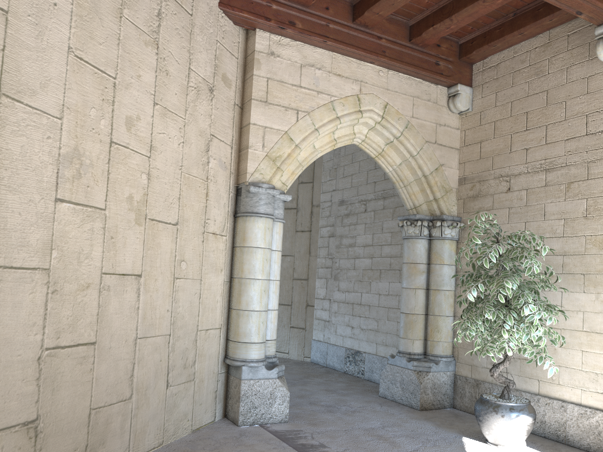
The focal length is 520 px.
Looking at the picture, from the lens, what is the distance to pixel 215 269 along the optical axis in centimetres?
374

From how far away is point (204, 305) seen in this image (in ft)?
11.8

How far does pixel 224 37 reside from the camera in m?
3.75

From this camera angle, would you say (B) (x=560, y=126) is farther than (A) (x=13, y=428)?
Yes

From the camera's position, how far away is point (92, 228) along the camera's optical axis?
2566 millimetres

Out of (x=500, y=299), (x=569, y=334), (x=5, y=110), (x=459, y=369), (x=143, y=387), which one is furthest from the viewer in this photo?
(x=459, y=369)

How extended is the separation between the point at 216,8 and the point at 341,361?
4.19m

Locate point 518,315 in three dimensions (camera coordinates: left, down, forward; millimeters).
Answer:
(-1419, 428, 3411)

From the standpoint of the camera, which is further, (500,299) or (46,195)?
(500,299)

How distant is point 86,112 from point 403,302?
10.7 ft

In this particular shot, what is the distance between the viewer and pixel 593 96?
3781mm

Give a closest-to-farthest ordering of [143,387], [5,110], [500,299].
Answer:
[5,110] → [143,387] → [500,299]

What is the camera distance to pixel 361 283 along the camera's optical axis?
6.12m

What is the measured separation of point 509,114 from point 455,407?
2603 millimetres

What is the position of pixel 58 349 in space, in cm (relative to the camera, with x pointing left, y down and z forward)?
(111, 46, 238)

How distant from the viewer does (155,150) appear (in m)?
3.02

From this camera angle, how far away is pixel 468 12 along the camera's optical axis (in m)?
3.94

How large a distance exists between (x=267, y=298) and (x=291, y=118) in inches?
55.5

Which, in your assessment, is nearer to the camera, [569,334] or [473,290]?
[473,290]

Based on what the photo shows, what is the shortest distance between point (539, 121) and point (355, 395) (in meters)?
2.92

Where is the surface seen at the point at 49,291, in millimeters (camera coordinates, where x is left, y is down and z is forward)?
(1123, 181, 2322)

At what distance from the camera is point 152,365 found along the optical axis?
10.1ft

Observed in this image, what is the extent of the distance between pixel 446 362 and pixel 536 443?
1084 millimetres
